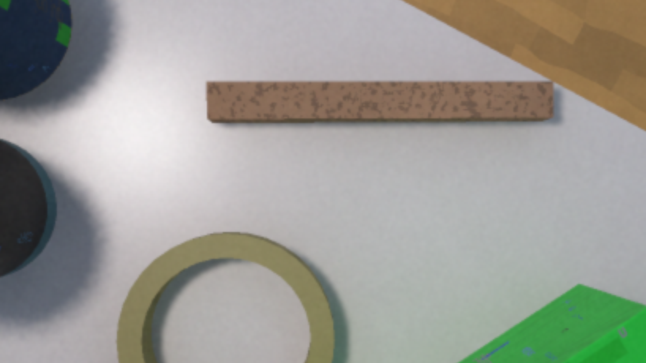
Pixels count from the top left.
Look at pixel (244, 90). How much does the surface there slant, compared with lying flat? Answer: 0°
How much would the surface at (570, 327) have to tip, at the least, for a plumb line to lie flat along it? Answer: 0°
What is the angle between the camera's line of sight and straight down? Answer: 1°
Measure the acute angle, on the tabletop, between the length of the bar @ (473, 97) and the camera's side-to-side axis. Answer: 1°
